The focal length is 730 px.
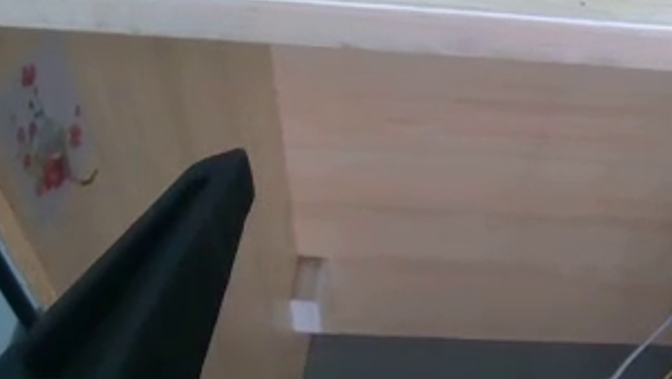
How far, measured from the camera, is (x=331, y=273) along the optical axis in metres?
1.101

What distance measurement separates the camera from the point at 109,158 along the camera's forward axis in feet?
1.521

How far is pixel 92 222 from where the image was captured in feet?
1.469

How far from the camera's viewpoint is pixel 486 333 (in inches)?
46.53

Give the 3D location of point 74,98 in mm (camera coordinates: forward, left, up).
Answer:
(420, 137, 48)

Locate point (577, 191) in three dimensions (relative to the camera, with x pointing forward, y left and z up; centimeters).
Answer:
(92.9, -31.6, -0.4)

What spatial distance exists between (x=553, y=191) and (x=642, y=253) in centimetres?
19.3

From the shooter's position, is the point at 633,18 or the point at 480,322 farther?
the point at 480,322

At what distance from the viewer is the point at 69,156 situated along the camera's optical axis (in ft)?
1.380

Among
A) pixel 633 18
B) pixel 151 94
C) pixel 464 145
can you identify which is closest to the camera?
pixel 633 18

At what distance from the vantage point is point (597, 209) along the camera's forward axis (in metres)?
0.948

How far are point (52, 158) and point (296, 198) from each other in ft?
1.957

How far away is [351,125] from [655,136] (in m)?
0.375

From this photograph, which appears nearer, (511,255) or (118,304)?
(118,304)

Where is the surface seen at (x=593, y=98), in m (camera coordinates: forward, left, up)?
(0.821, -0.298, 0.107)

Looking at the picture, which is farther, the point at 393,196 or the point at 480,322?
the point at 480,322

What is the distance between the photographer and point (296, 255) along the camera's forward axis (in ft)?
3.508

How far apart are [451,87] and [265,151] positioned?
0.222m

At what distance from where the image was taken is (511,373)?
1.132 metres

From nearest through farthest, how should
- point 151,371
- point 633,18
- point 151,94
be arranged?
point 151,371, point 633,18, point 151,94

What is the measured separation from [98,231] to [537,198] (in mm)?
634

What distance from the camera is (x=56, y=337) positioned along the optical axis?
0.093 m

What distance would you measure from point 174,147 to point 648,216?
668 mm
